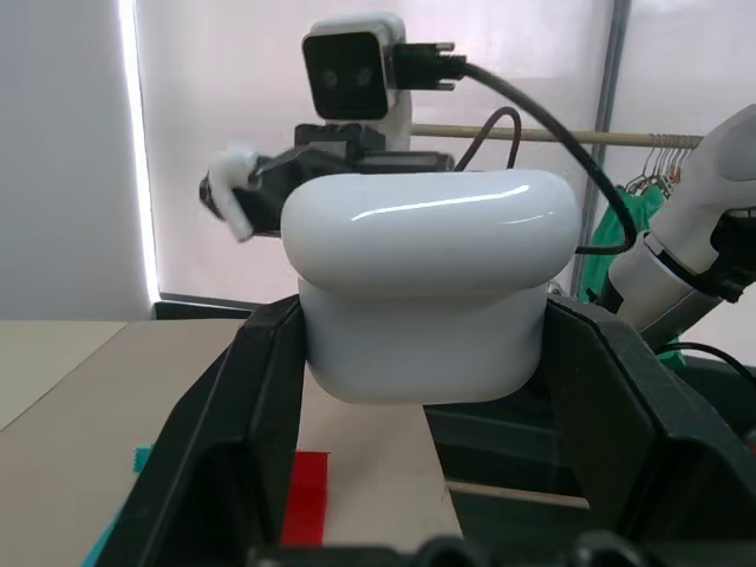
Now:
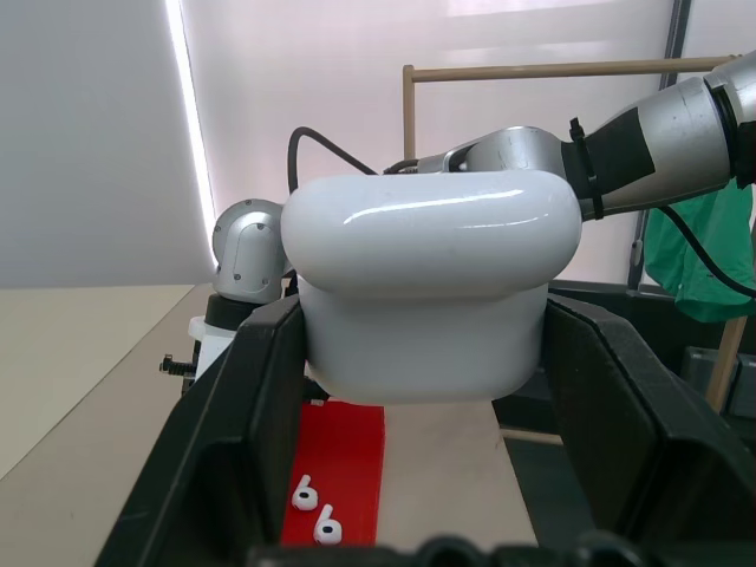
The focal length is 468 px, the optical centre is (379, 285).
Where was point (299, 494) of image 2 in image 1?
hidden
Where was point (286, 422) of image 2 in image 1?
on the gripper
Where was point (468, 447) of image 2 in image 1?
[412, 499]
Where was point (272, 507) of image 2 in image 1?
on the gripper
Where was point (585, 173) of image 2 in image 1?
hidden
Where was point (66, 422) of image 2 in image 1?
out of view
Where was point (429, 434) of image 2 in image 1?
[373, 485]
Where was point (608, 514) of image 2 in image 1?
on the gripper
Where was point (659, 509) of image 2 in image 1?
on the gripper
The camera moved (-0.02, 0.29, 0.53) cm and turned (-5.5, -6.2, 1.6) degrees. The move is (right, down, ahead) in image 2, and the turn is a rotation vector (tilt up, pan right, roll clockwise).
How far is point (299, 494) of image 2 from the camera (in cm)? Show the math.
Same point in image 1: hidden, so can't triangulate
Depth by eye ≈ 30.6 cm
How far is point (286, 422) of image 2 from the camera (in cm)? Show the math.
Same point in image 1: it moves with the camera, so can't triangulate
Depth by eye ≈ 7.9 cm
